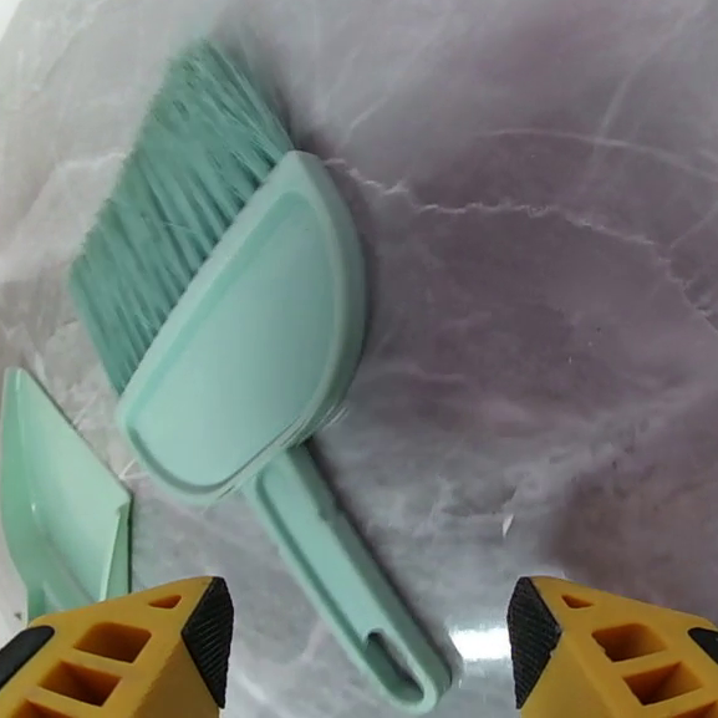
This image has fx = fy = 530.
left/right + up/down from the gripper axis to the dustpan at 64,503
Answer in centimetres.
Aligning the claw with the dustpan at 64,503 in gripper coordinates takes 17.3 centimeters to the left and 11.1 centimeters down.
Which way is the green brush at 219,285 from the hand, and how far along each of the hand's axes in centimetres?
The green brush at 219,285 is 4.3 centimeters to the left, 3.3 centimeters up and 7.5 centimeters forward.
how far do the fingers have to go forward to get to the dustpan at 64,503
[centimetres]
Roughly 12.2 centimeters.
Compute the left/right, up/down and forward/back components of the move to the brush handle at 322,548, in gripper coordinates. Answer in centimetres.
The fingertips will meet the brush handle at 322,548 after a gripper-frame move of 1.3 centimeters to the left, 2.2 centimeters down and 3.2 centimeters forward.
